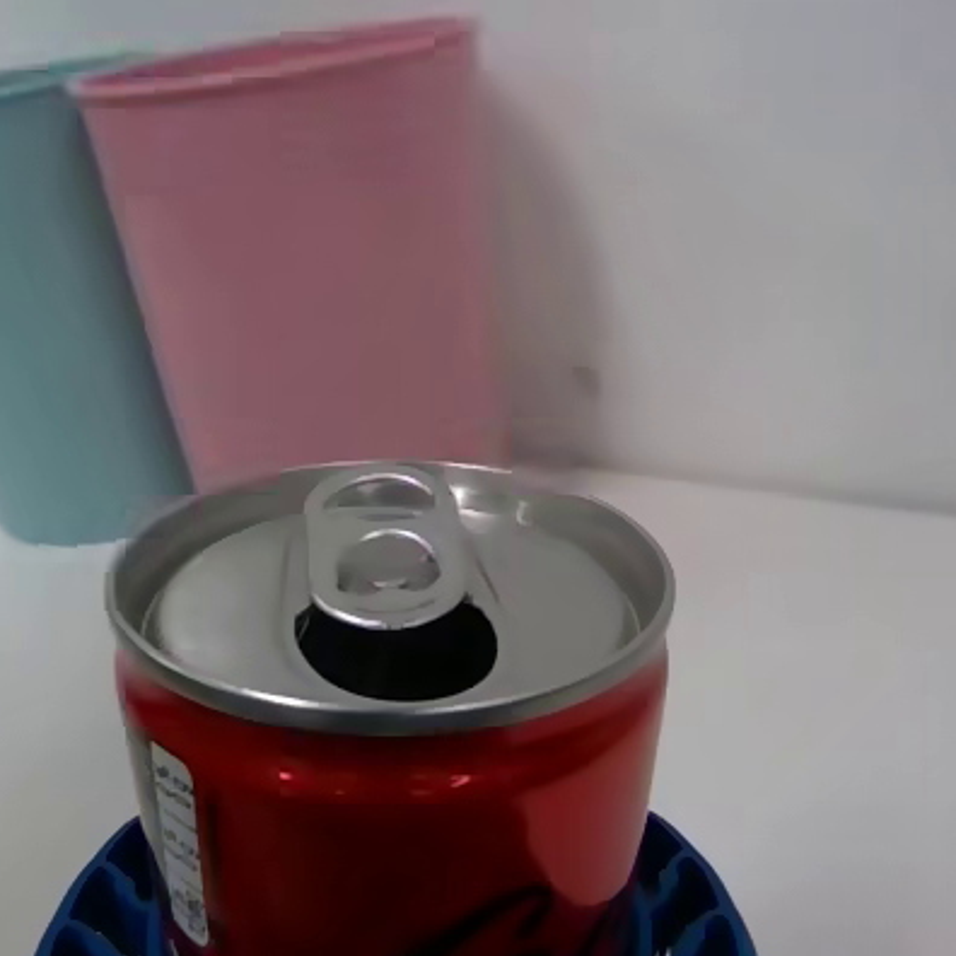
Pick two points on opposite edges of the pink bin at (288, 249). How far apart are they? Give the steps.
Physical size ~ 13.8 cm
Edges: (131, 268), (480, 239)
Apparent size = sqrt((480 - 131)**2 + (268 - 239)**2) = 350 px
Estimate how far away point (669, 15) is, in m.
0.382
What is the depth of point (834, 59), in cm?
36.3
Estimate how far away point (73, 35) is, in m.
0.530
